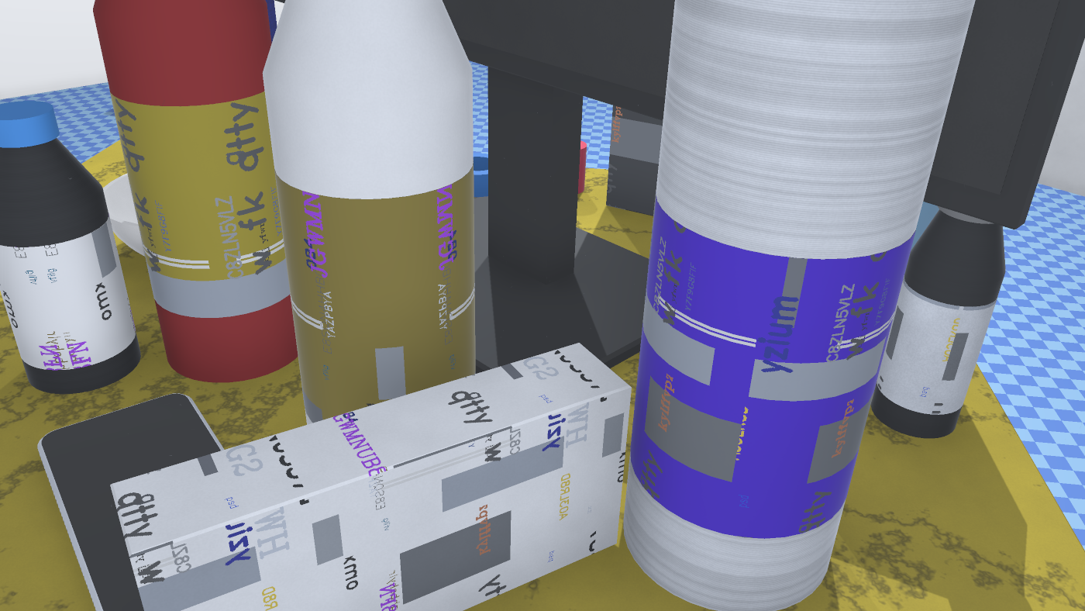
Operator: Of the two, the surface at (392, 434) and the surface at (484, 350), which is closest to the camera?
Robot: the surface at (392, 434)
Operator: Which one is closer to the lens, the box at (393, 498) or the bottle at (59, 260), in this image?
Robot: the box
Operator: Say the depth of the surface at (395, 319). In inches, please. Roughly is fine. Don't use digits.
Robot: thirteen inches
Operator: Distance of the surface at (503, 405) from the lens, in inches? Roughly is fine. Don't use digits.
Robot: thirteen inches
